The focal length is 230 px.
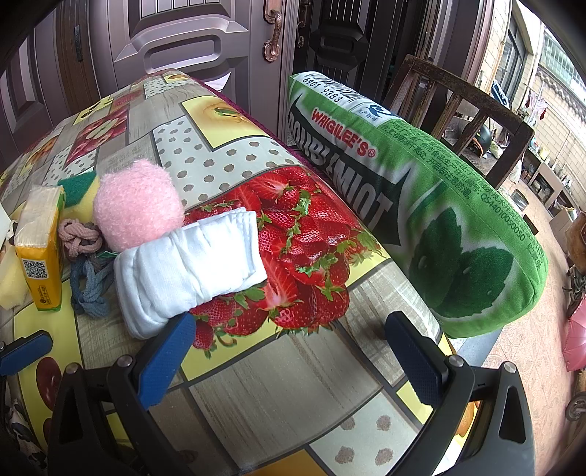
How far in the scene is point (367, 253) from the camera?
13.4 cm

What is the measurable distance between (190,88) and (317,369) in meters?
0.422

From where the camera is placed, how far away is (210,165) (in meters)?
0.169

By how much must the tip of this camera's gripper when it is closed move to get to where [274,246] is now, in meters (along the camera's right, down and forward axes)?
(-0.011, -0.037, 0.005)

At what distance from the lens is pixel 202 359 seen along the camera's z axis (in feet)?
0.312

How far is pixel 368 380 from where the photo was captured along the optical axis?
94 mm

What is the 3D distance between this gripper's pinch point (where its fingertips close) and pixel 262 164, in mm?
113

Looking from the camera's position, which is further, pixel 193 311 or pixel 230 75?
pixel 230 75

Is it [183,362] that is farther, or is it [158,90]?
[158,90]

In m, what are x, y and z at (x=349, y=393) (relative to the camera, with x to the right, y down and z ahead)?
(0.028, 0.070, 0.090)

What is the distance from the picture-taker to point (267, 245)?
135mm

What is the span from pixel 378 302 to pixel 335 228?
54mm

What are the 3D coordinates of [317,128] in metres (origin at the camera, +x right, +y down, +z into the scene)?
(0.053, -0.232, 0.393)

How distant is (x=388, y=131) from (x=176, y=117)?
30.0cm

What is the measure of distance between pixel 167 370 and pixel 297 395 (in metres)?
0.059

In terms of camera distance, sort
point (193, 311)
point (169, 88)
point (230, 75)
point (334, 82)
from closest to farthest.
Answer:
point (193, 311), point (169, 88), point (334, 82), point (230, 75)

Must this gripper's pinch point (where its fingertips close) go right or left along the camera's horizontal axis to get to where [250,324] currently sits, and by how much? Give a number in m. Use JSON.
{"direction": "left", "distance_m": 0.021}

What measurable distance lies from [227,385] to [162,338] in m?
0.038

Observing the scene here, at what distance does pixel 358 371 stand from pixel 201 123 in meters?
0.260

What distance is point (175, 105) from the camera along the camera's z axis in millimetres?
241

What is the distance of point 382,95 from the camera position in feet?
3.923

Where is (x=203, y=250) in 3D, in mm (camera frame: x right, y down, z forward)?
(-39, 1, 95)

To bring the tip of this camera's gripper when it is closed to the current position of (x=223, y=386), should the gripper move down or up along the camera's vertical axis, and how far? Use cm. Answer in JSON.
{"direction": "down", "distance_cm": 2.9}

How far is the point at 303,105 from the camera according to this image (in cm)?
41.5

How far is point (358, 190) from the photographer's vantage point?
353 millimetres

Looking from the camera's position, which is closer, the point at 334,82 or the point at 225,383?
the point at 225,383

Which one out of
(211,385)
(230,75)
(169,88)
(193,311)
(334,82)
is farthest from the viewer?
(230,75)
